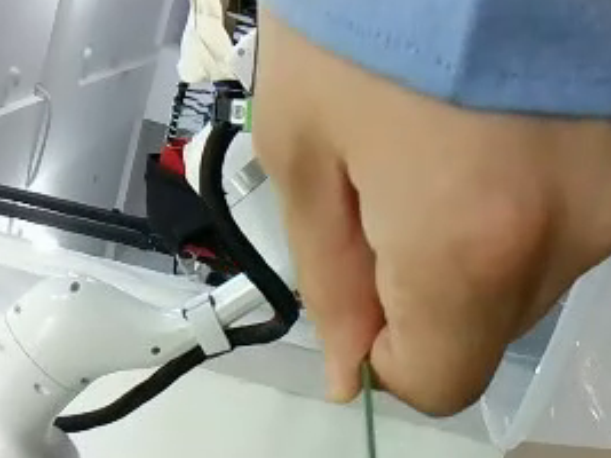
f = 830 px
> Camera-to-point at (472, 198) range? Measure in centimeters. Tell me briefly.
Looks like 16cm.
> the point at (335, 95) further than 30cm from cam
No.
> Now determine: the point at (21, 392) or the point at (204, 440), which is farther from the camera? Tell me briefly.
I'd go with the point at (204, 440).
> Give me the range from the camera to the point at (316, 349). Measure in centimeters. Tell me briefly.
I'd say 207cm.
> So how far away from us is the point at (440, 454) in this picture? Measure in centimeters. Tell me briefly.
The point at (440, 454) sits about 183cm away.
